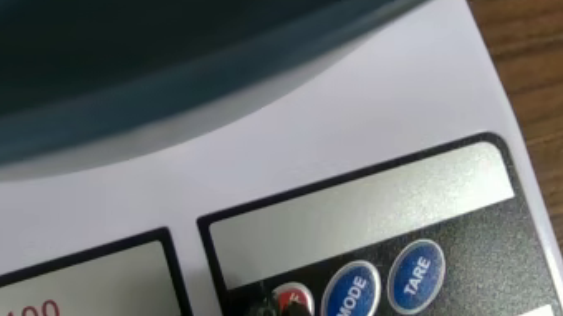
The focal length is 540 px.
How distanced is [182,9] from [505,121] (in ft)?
0.245

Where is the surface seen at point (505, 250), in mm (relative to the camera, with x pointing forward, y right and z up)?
(116, 49, -20)

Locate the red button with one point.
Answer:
(295, 296)

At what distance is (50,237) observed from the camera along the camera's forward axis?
0.104m

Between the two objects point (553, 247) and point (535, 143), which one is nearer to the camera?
point (553, 247)

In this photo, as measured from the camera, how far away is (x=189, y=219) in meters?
0.108

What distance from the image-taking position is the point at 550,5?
15.4 cm

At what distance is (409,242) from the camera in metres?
0.113

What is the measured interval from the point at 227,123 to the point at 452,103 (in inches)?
2.02

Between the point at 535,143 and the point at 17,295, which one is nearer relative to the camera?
the point at 17,295

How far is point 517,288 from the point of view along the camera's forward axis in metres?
0.115

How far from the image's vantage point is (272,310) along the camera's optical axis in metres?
0.090

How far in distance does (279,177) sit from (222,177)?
12mm

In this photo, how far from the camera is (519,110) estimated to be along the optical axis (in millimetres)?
145

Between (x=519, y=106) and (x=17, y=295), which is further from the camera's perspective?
(x=519, y=106)

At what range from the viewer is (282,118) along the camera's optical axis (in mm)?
113

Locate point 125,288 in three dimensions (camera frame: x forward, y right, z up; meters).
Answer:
(0.105, -0.030, -0.025)

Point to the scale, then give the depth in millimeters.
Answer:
(471, 91), 120 millimeters
